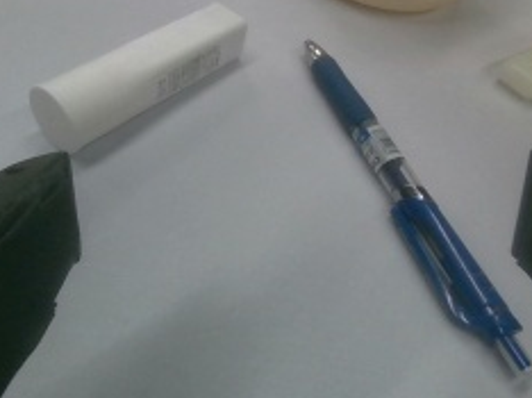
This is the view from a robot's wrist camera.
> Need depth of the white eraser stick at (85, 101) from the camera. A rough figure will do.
Roughly 0.16 metres.
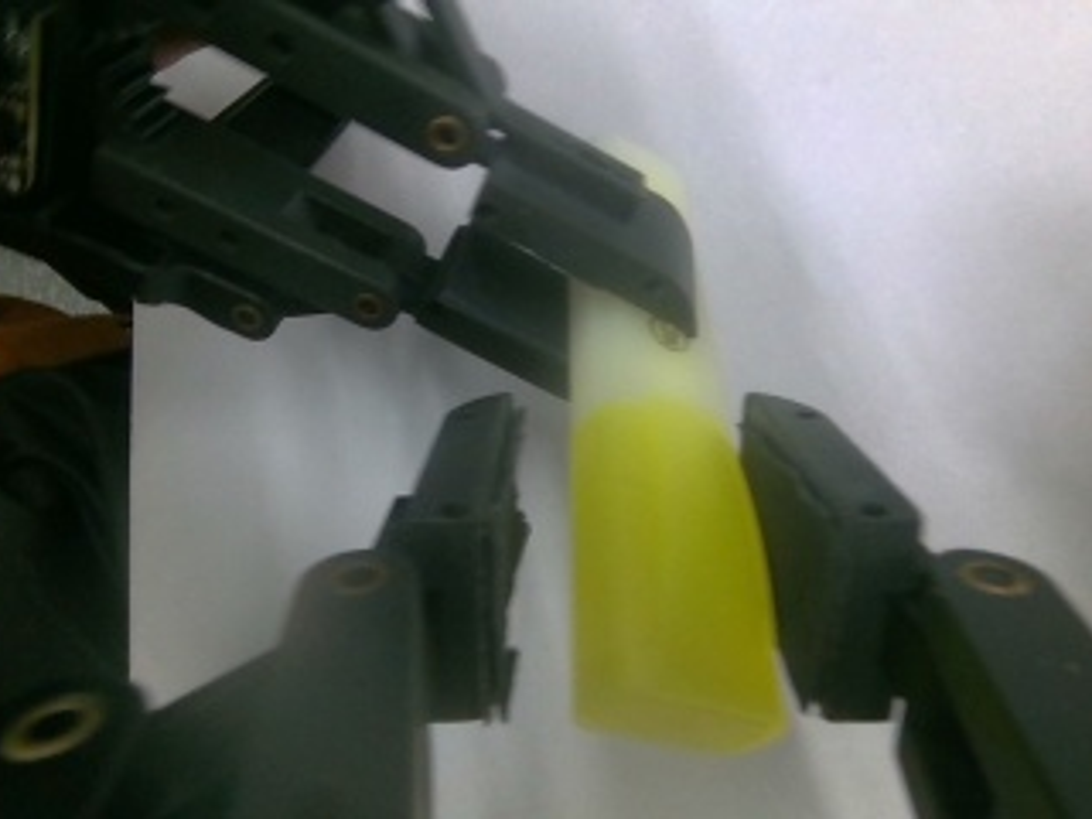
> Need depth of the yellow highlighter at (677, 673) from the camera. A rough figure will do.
Roughly 0.07 metres.
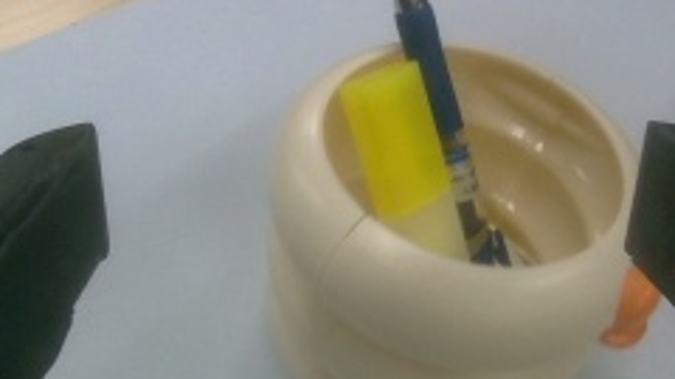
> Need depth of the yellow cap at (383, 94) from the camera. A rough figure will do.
Roughly 0.17 metres.
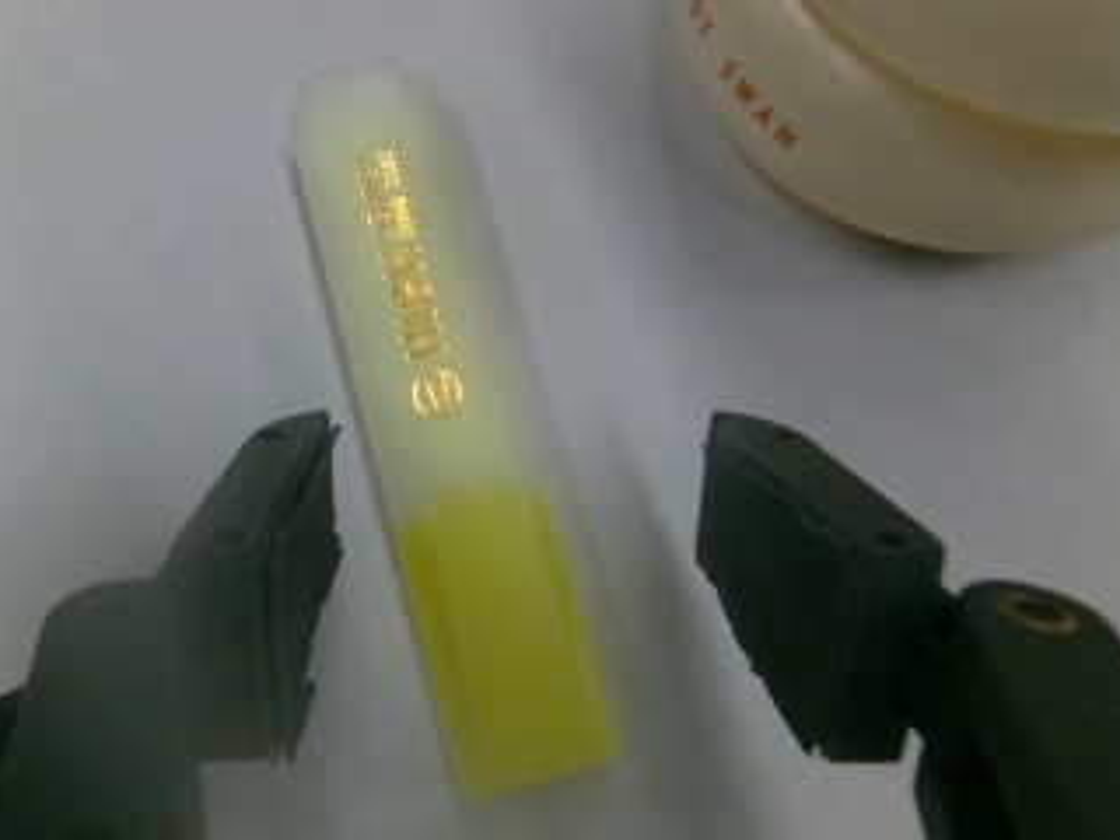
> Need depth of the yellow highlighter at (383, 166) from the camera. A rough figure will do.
Roughly 0.13 metres.
